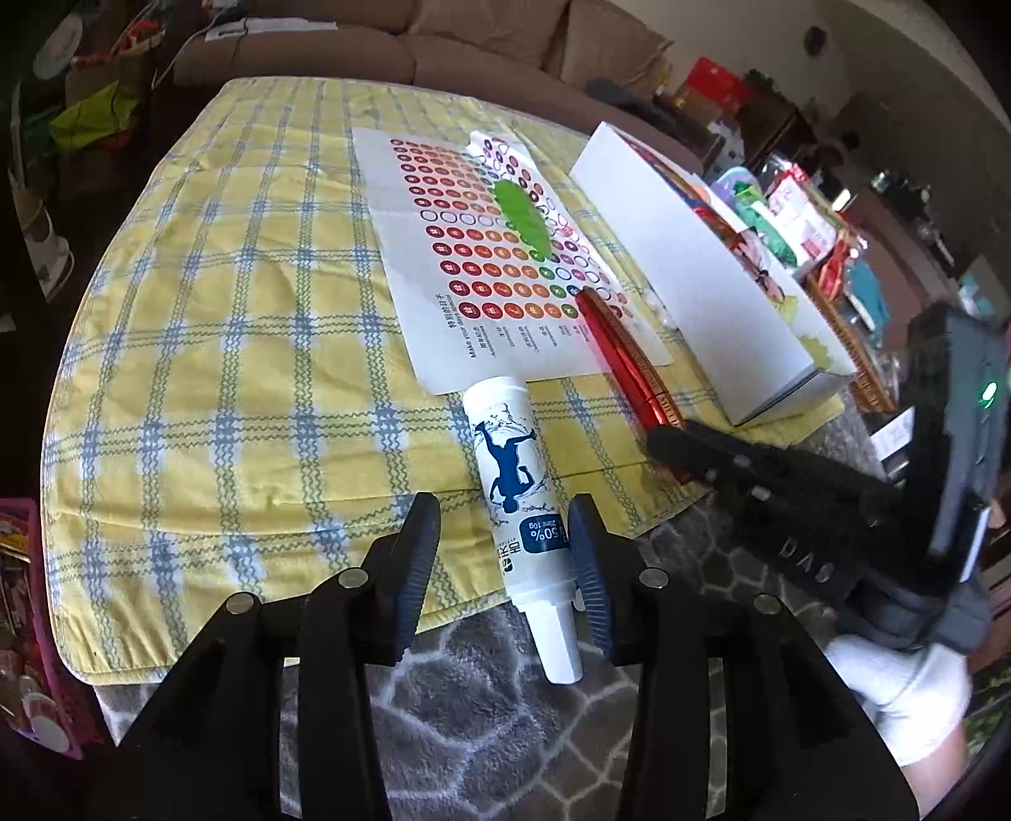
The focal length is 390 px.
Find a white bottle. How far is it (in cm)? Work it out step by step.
Position in the image: (528, 531)
Edge pixels: (493, 539), (562, 523)
Span in the image = √((562 - 493)² + (539 - 523)²) = 71 px
Actual span ≈ 2.1 cm
Distance = focal length × actual span / span in the image = 390 × 2.1 / 71 = 11.5 cm
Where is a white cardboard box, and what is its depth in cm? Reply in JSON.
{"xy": [752, 357], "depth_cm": 20.1}
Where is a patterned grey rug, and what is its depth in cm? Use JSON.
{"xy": [475, 736], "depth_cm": 8.8}
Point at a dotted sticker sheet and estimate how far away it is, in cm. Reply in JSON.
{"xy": [482, 303], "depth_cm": 18.7}
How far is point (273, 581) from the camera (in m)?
0.09
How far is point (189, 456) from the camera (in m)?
0.10
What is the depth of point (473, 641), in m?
0.11
